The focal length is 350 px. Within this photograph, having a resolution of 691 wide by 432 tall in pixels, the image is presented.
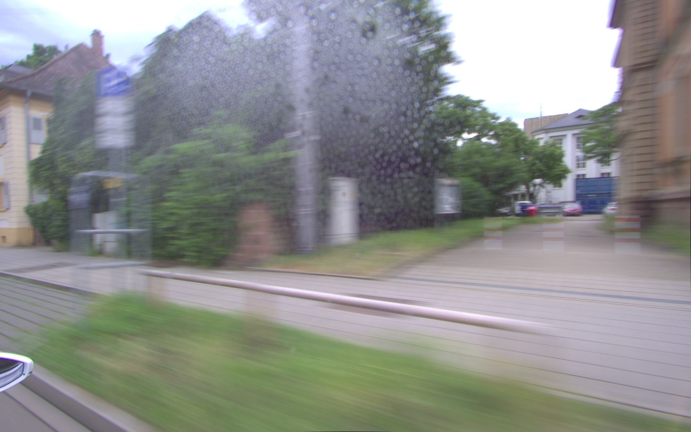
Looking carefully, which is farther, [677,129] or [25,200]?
[25,200]

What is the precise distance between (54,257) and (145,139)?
4.83 metres

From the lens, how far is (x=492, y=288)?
6.03 meters

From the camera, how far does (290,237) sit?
10228mm

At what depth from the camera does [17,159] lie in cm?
1743

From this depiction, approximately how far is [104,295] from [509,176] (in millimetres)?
27875

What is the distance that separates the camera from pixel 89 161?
36.3 ft

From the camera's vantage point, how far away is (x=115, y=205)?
1247cm

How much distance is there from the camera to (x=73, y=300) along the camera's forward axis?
20.9 ft

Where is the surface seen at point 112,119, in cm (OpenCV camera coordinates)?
(-358, -152, 542)

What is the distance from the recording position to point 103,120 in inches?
212

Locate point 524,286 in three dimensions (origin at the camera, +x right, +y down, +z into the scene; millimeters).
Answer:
(3090, 1059, 6122)

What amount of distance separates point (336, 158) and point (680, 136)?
11483 mm

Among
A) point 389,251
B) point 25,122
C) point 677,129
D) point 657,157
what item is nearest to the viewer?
point 389,251

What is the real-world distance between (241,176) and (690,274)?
9.47 metres

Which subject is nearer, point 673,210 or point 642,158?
point 673,210

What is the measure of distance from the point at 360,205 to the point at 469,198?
13.3 meters

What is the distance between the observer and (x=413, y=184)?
15.3 meters

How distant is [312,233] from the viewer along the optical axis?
31.2 feet

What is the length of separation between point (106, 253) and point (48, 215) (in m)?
5.63

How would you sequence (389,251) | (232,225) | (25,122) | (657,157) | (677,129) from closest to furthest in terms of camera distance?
(232,225) < (389,251) < (677,129) < (657,157) < (25,122)

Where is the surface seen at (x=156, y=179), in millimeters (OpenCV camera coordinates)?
(-5503, -1204, 10277)
